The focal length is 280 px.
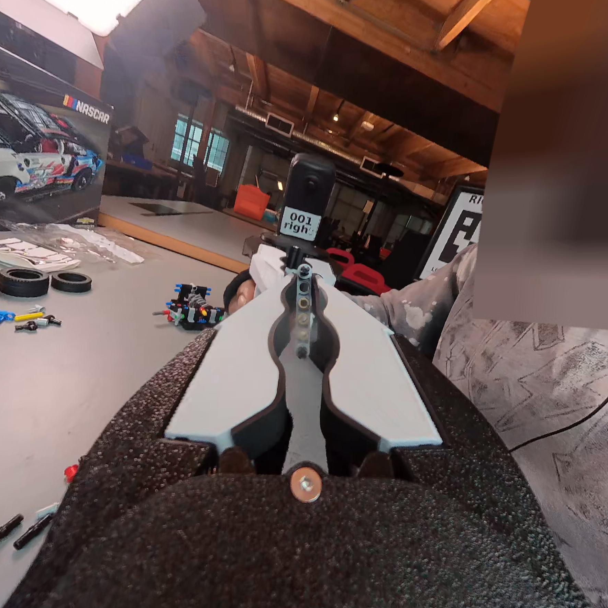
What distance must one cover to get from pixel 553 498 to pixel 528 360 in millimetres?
95

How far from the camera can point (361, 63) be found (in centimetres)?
340.7

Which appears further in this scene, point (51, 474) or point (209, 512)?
point (51, 474)

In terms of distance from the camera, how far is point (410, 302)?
41.9 cm

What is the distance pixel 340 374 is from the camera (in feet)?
0.260

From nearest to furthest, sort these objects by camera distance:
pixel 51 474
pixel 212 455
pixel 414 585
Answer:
pixel 414 585
pixel 212 455
pixel 51 474

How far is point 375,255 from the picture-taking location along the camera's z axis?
4754 mm

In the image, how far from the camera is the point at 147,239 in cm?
69.7

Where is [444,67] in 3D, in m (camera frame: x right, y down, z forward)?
(1.690, -2.841, 3.359)

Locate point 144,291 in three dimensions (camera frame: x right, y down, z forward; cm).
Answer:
(-26.2, -2.0, 45.5)

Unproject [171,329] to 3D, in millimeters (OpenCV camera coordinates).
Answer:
(-182, 36, 381)

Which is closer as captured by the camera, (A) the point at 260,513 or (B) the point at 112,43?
(A) the point at 260,513

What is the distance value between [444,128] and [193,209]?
381.3 centimetres

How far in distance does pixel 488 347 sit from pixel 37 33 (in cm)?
80.9

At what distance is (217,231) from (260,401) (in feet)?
3.485

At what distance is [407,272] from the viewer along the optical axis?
4.195 ft

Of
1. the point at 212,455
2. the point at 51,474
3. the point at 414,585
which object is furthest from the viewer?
the point at 51,474

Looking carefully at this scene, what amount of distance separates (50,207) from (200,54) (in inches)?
238.53

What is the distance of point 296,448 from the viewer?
266mm

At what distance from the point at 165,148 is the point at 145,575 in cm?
523.8

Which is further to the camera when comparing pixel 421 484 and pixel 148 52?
pixel 148 52

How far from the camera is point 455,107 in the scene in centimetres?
358.0

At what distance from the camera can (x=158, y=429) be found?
0.212 feet
